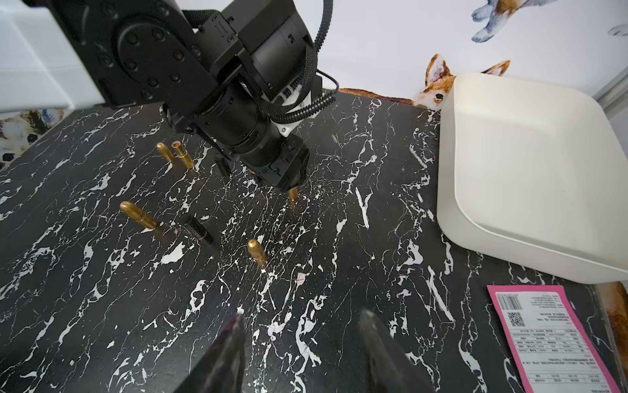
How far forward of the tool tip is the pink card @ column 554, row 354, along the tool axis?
Looks like 11.3 centimeters.
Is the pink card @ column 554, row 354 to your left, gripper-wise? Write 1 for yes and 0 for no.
0
